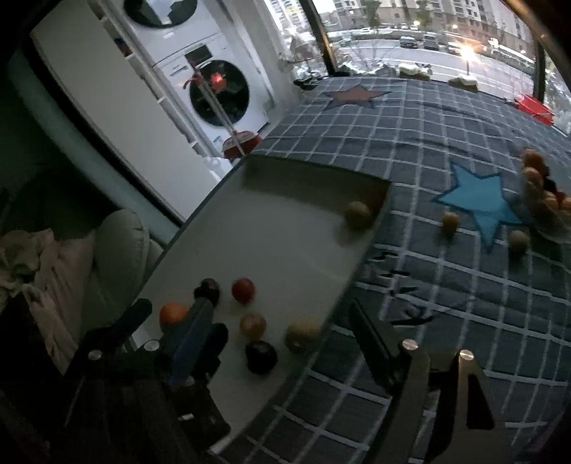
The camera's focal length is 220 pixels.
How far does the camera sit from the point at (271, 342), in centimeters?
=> 18.1 cm.
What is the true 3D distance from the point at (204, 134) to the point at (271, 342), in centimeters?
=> 132.7 cm.
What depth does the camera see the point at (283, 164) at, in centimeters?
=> 26.4 cm.
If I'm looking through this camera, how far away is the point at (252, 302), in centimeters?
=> 20.9 cm.
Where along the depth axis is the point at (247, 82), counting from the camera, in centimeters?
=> 124.9 cm.
